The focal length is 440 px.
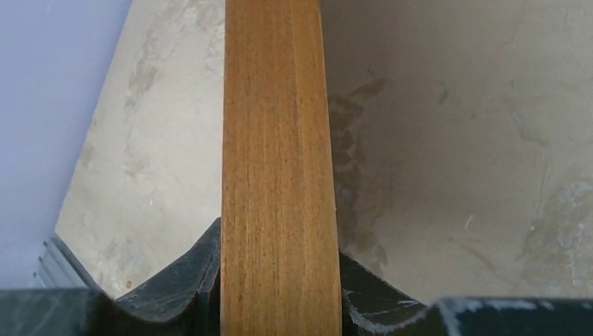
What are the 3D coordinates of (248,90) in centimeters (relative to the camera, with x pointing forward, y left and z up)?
(9.8, 1.1, 1.8)

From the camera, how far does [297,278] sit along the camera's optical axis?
8.4 cm

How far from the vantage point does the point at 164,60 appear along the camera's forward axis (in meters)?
0.62

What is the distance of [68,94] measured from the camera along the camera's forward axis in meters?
0.73

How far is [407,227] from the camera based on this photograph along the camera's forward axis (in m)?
0.32

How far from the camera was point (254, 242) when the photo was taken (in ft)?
0.28

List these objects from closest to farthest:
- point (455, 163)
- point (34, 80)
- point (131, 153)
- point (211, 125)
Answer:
1. point (455, 163)
2. point (211, 125)
3. point (131, 153)
4. point (34, 80)

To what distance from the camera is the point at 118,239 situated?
594 mm

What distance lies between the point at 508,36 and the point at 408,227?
14.6 centimetres

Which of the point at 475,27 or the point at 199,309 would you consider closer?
the point at 199,309

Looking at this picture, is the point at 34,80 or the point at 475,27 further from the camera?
the point at 34,80

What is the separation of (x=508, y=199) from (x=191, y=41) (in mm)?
448

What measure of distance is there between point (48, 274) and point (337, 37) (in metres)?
0.64

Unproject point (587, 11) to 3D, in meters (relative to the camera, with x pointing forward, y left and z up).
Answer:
(0.267, -0.176, 0.095)

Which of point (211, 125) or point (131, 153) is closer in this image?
point (211, 125)

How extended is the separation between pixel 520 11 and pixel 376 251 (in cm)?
19.3

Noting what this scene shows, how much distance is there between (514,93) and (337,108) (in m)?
0.14

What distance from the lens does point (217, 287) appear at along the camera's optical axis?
0.09 metres

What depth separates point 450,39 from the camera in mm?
324

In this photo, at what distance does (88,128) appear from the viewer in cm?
76.0

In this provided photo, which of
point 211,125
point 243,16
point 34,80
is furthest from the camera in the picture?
point 34,80

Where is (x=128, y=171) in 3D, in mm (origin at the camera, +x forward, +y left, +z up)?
(617, 241, -4)
